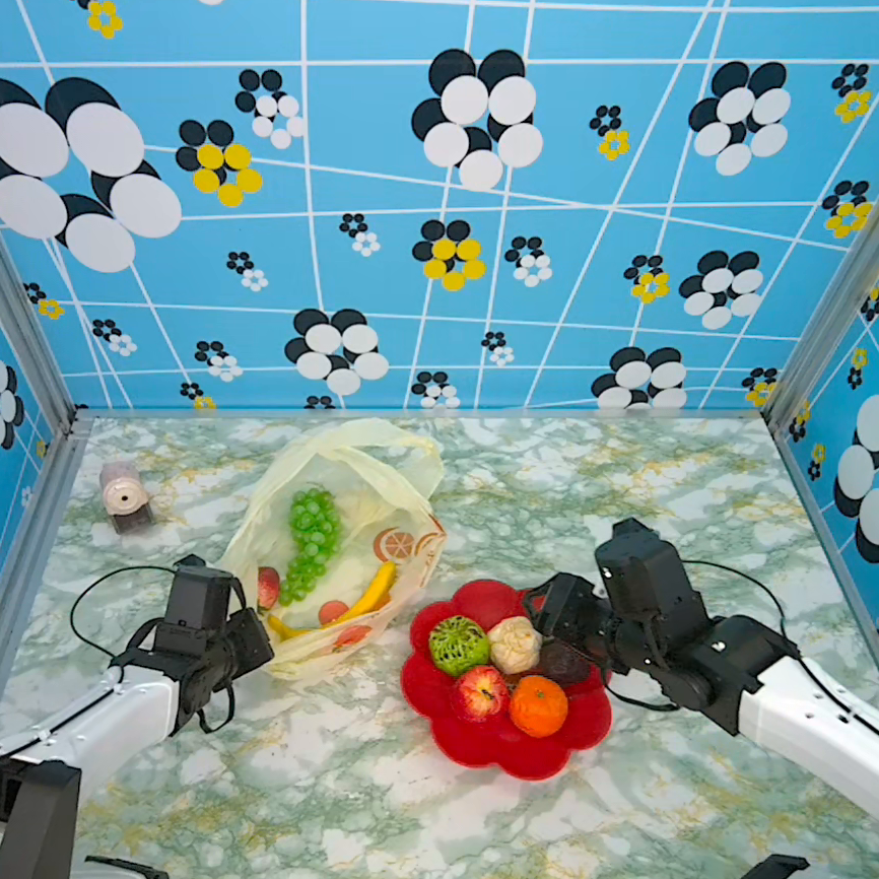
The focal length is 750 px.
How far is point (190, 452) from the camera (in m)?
1.18
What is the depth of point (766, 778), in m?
0.86
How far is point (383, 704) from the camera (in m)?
0.92
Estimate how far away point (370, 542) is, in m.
1.06
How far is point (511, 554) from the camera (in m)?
1.06
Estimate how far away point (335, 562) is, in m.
1.05
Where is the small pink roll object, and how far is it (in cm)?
(123, 488), 102.2 cm
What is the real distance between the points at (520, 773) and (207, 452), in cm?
66.6
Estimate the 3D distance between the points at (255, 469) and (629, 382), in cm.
62.4
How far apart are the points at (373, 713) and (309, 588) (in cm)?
18.9
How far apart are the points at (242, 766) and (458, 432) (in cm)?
60.2
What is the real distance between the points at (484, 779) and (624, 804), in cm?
15.9
